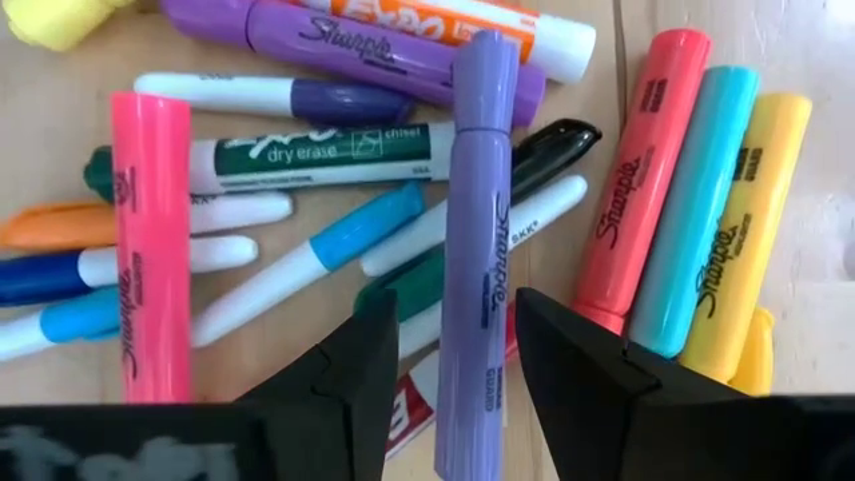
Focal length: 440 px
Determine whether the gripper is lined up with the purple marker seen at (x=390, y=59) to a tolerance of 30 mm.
no
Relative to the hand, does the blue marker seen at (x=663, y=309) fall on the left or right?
right
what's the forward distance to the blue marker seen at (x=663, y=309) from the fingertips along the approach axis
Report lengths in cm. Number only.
2.2
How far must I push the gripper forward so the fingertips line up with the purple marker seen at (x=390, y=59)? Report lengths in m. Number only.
0.046
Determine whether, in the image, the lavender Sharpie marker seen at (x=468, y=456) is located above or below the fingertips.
below
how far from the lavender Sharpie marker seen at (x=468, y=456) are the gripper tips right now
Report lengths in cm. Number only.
3.5
